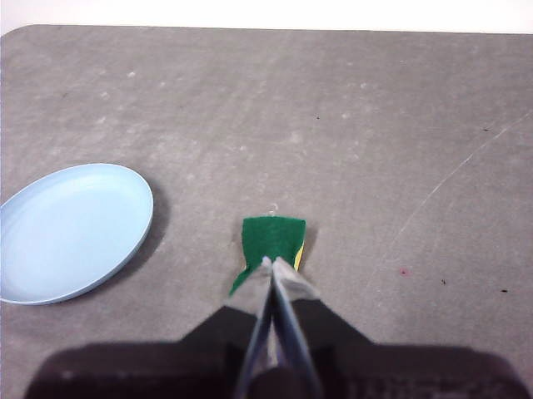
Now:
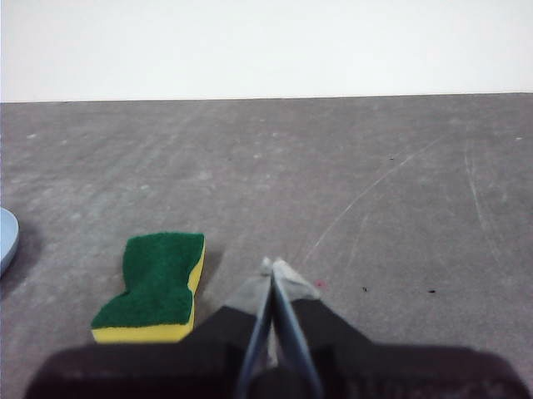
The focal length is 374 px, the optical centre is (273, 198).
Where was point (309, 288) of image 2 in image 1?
[395, 276]
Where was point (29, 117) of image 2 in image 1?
[123, 48]
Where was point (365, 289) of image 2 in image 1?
[443, 282]
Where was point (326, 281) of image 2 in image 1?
[410, 269]
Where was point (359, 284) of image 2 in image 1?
[439, 276]
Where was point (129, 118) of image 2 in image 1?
[216, 54]
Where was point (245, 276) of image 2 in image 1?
[338, 256]
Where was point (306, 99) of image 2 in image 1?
[398, 33]
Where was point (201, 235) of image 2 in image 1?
[303, 221]
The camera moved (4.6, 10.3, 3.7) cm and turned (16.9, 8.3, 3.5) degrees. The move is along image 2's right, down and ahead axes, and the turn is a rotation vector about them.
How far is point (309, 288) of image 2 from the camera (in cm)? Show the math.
Match in image 1: (395, 276)
Lens distortion: small
Corrected for the turn = (395, 276) rotated by (-16.9, -8.3, -3.5) degrees = (355, 390)
Shift in y = 390 − 288 = 102 px
Pixels from centre = 390 − 198 = 192 px
Depth = (focal length × move down − pixels from centre × move ahead) ÷ shift = (374 × 10.3 − 192 × 3.7) ÷ 102 = (3852.2 − 710.4) ÷ 102 = 3141.8 ÷ 102 = 30.8 cm
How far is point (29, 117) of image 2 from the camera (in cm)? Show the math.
Match in image 1: (123, 48)
Lens distortion: small
Corrected for the turn = (123, 48) rotated by (-16.9, -8.3, -3.5) degrees = (63, 170)
Shift in y = 170 − 117 = 53 px
Pixels from centre = 170 − 198 = -28 px
Depth = (focal length × move down − pixels from centre × move ahead) ÷ shift = (374 × 10.3 − (-28) × 3.7) ÷ 53 = (3852.2 − (-103.6)) ÷ 53 = 3955.8 ÷ 53 = 74.6 cm
